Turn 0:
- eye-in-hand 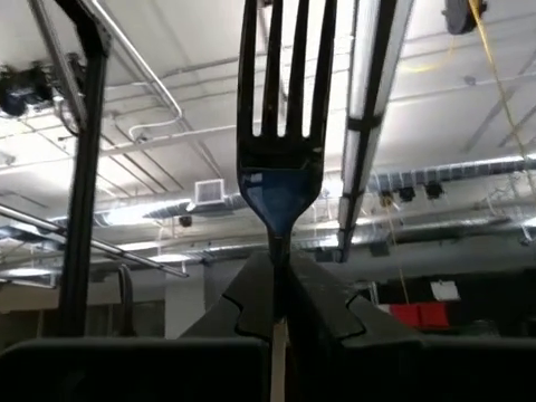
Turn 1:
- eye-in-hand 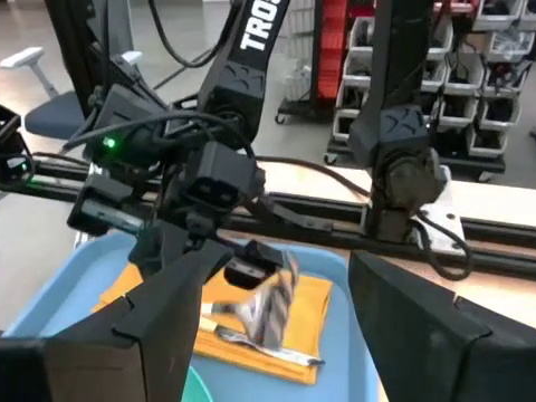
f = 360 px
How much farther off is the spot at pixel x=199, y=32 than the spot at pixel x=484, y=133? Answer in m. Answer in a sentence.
It's 2.30 meters deeper.
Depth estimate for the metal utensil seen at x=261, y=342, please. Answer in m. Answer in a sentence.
Its depth is about 0.34 meters.
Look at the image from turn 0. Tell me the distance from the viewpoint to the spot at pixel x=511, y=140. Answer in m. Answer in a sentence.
That's 3.56 meters.
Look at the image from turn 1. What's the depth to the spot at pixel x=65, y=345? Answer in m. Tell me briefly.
About 0.04 meters from the camera.
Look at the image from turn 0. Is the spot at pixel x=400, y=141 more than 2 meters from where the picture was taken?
yep
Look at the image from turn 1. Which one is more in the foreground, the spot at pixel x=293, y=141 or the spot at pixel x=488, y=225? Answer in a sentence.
The spot at pixel x=488, y=225 is the nearer one.
